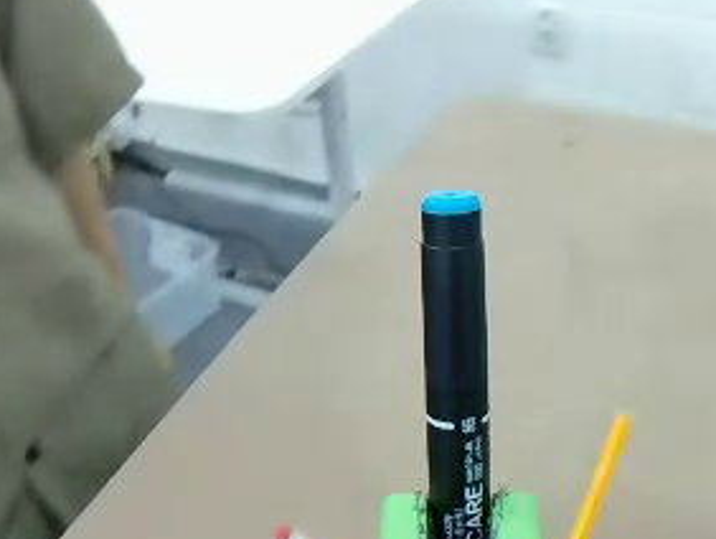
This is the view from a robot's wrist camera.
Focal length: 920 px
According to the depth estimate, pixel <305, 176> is 2.33m from the camera.
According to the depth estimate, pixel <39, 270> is 0.64m from the camera.
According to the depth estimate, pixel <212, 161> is 2.47m from the camera.
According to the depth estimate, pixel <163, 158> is 2.51m from the camera.
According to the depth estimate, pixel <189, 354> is 1.91m from the camera.
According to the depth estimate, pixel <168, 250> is 2.03m from the camera.
